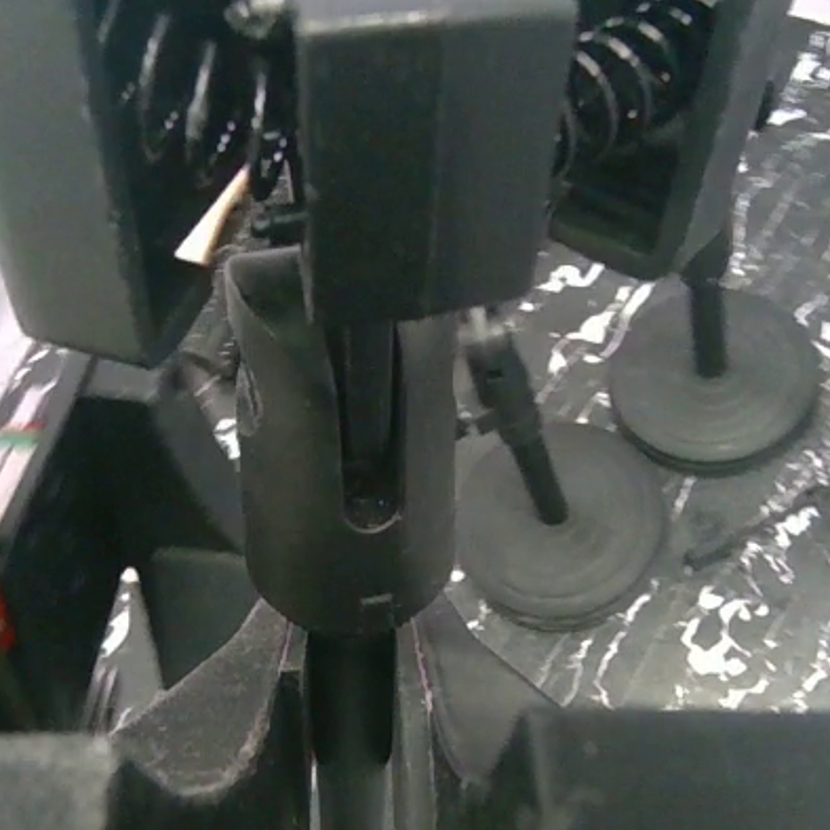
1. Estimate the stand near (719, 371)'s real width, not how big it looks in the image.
10.4 cm
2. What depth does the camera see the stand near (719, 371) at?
47.6 cm
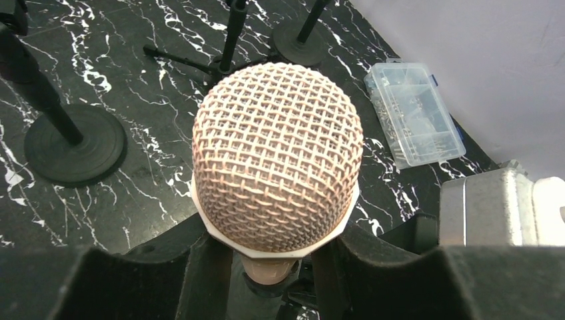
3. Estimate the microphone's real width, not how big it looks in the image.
5.6 cm
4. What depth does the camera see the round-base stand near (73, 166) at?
33.9 cm
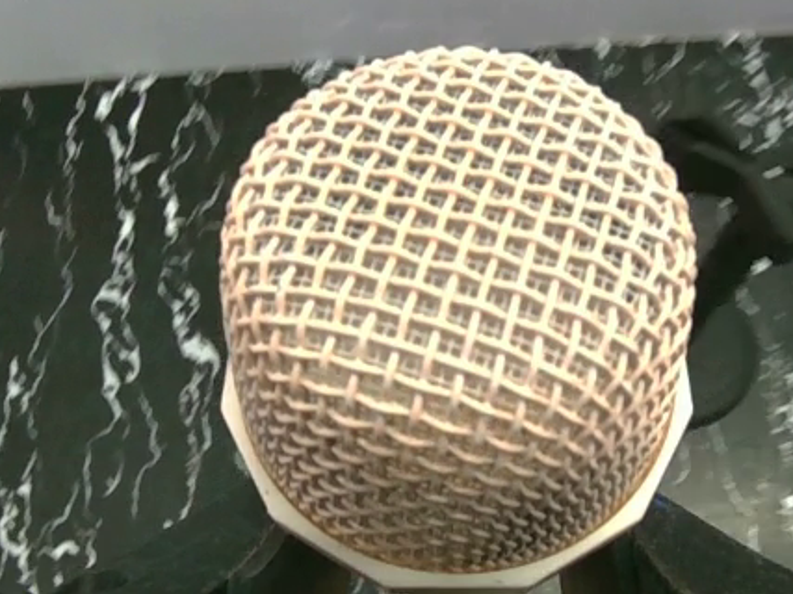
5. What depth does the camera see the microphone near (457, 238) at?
7.4 cm
